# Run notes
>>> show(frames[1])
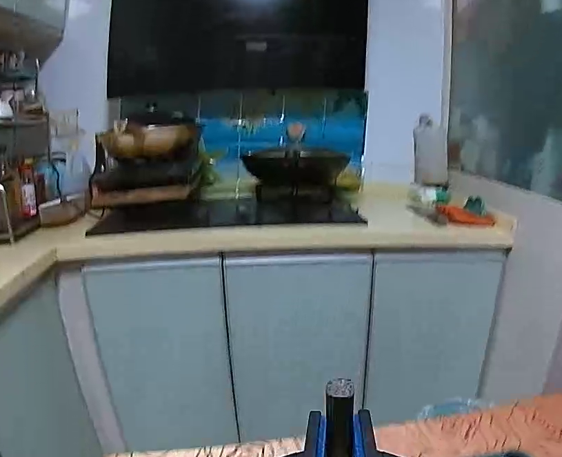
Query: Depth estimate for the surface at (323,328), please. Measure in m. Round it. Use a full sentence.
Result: Along the camera's viewing axis, the surface at (323,328) is 1.1 m out.
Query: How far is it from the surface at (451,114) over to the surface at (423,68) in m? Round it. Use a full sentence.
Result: A string stretched from the surface at (451,114) to the surface at (423,68) would measure 0.2 m.
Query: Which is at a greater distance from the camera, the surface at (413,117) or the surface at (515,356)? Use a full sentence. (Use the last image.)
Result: Ranking the surface at (413,117) and the surface at (515,356) by depth, the farther comes out as the surface at (413,117).
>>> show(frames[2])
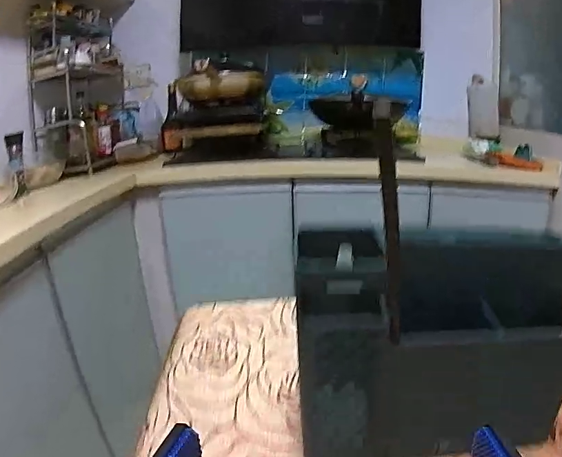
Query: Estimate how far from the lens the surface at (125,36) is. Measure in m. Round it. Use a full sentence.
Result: The image puts the surface at (125,36) at a depth of 1.5 m.
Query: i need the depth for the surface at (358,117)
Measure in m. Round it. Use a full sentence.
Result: The z-distance from the camera to the surface at (358,117) is 1.2 m.
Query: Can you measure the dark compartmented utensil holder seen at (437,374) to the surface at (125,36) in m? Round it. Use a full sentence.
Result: A straight line from the dark compartmented utensil holder seen at (437,374) to the surface at (125,36) would be 1.7 m long.
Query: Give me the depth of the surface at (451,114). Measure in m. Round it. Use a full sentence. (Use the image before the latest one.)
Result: The distance from the camera to the surface at (451,114) is 1.5 m.
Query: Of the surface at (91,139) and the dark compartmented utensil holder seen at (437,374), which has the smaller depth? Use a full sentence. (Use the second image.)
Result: Comparing how far the surface at (91,139) and the dark compartmented utensil holder seen at (437,374) are from the camera, the nearer is the dark compartmented utensil holder seen at (437,374).
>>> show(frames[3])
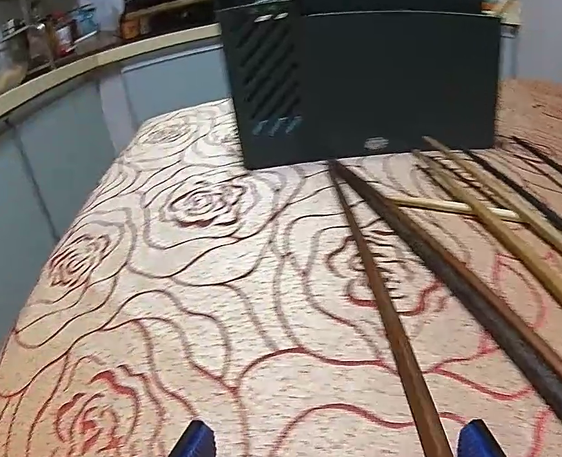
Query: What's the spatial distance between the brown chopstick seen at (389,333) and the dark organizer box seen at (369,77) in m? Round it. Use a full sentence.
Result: In the real scene, the brown chopstick seen at (389,333) and the dark organizer box seen at (369,77) are separated by 0.2 m, point to point.
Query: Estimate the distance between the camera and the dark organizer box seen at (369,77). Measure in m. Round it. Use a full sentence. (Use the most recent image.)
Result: The dark organizer box seen at (369,77) is at a depth of 0.3 m.
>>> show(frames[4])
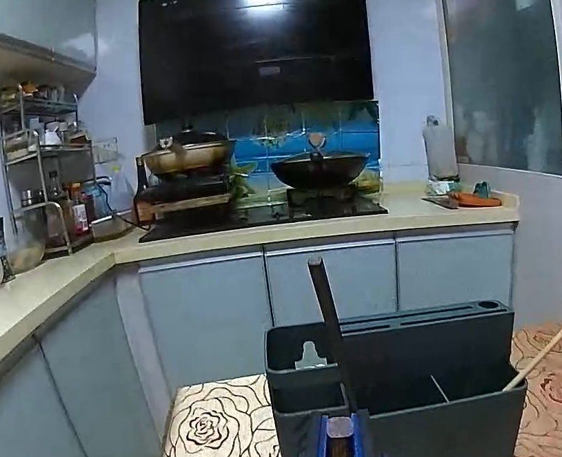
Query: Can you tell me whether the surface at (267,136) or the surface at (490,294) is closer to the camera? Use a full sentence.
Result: In the depth comparison of the surface at (267,136) and the surface at (490,294), the closer one is the surface at (490,294).
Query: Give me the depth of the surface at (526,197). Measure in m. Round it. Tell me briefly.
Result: The scene depth at the surface at (526,197) is 1.1 m.
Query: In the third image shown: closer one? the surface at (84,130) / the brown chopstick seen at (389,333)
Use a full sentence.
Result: Of the surface at (84,130) and the brown chopstick seen at (389,333), the shallower in depth is the brown chopstick seen at (389,333).
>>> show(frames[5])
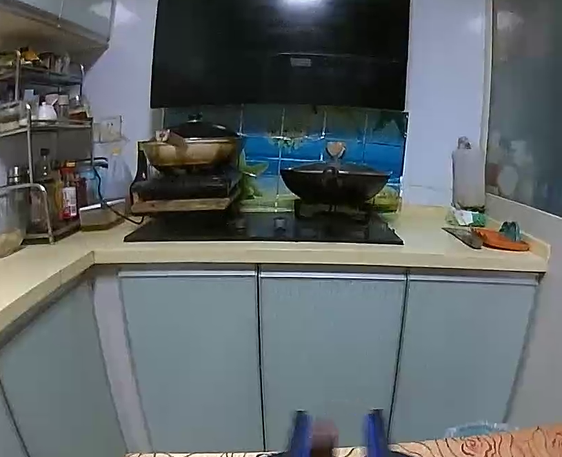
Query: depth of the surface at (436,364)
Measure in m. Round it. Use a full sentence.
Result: The distance between the lens and the surface at (436,364) is 1.0 m.
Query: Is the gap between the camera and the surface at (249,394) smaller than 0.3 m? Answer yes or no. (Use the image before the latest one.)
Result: no
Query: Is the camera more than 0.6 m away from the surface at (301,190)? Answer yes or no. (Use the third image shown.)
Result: no
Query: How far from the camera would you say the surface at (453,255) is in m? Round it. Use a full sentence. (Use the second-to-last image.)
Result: Measured from the camera, the surface at (453,255) is 1.2 m away.
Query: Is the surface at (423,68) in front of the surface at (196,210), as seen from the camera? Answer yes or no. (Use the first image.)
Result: no
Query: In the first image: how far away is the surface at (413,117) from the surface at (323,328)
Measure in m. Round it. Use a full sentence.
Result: The surface at (413,117) lies at a distance from the surface at (323,328) of about 0.9 m.
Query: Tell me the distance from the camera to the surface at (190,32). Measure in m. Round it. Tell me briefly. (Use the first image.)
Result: The scene depth at the surface at (190,32) is 1.3 m.
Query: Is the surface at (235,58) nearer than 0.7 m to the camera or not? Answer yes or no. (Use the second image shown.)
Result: no
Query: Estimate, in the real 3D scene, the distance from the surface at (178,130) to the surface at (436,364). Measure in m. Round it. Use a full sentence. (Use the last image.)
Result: The surface at (178,130) and the surface at (436,364) are 1.0 m apart.
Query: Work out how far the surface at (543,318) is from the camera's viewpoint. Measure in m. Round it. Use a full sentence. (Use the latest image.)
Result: In camera coordinates, the surface at (543,318) has a depth of 1.0 m.
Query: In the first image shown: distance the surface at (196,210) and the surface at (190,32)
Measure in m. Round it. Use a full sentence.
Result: The segment joining the surface at (196,210) and the surface at (190,32) has a length of 0.6 m.
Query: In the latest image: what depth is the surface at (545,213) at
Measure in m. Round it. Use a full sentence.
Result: Measured from the camera, the surface at (545,213) is 1.0 m away.
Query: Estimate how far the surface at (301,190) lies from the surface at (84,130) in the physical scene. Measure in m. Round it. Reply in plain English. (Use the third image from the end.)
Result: Straight-line distance, the surface at (84,130) to the surface at (301,190): 0.9 m.
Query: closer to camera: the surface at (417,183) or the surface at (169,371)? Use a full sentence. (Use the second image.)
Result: In the depth comparison of the surface at (417,183) and the surface at (169,371), the closer one is the surface at (169,371).
